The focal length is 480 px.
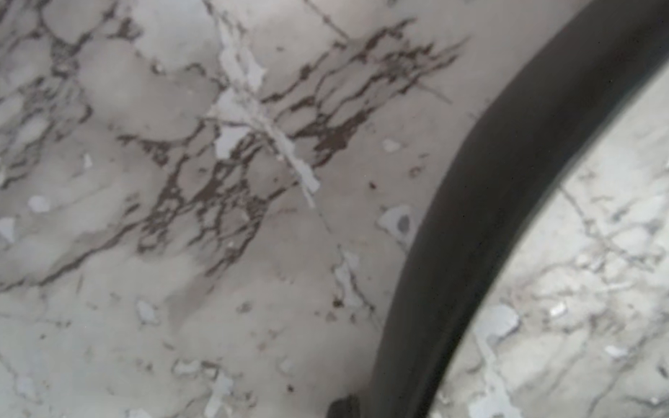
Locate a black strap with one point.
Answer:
(557, 95)

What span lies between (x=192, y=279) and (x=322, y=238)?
0.092 ft

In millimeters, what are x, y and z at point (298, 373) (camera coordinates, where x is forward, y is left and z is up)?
(107, 7, -31)

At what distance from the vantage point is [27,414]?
11.6cm

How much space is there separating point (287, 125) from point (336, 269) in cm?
2.8

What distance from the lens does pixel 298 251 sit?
0.098 metres

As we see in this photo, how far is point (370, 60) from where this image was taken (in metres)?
0.084

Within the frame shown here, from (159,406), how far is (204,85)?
67 millimetres

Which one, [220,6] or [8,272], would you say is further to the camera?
[8,272]

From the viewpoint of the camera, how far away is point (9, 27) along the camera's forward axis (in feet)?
0.289

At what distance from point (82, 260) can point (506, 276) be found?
85 millimetres

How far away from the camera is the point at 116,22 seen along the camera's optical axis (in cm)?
8.6

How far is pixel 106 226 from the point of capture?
0.100 m

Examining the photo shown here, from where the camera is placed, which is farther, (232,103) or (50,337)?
(50,337)

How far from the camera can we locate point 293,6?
0.269 feet

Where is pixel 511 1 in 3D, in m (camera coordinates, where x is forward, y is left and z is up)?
(0.079, -0.031, 0.034)

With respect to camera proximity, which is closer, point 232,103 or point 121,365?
point 232,103

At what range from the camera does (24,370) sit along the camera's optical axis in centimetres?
11.3
